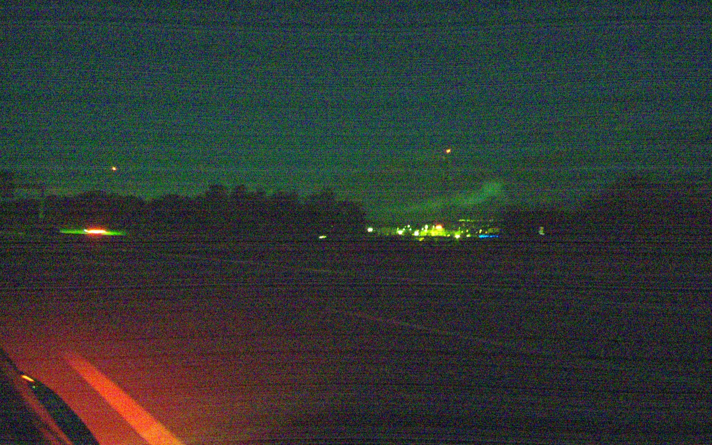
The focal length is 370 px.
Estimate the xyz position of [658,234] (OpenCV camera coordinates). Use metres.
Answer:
(20.65, 0.86, 24.84)

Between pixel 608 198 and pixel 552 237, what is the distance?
597cm

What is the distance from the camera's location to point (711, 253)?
22565 millimetres

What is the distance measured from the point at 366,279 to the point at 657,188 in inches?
1057

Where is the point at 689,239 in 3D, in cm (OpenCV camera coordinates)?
(2130, 111, 2326)

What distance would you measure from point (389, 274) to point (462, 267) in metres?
2.40

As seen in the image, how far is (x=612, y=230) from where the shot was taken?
85.8 ft

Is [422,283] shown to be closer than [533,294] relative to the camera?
No

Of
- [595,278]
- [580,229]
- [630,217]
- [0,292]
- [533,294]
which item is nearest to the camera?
[533,294]

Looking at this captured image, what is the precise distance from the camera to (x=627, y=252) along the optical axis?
72.7 ft

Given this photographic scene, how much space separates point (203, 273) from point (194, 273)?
0.95ft

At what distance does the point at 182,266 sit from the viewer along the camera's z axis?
15.5m

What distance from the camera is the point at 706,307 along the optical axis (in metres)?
6.82

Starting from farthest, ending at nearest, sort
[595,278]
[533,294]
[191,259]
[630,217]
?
[630,217] > [191,259] > [595,278] > [533,294]

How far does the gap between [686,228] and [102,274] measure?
106 feet

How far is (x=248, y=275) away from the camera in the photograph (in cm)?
1228

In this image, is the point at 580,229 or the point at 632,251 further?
the point at 580,229

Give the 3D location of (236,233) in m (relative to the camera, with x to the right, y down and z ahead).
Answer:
(-19.05, 1.94, 61.65)

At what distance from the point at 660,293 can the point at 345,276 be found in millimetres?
7878

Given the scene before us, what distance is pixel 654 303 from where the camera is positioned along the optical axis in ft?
23.6

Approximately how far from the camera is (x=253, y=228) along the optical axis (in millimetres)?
66868

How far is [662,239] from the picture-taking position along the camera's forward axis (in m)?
24.9

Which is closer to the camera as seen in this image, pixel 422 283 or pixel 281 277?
pixel 422 283
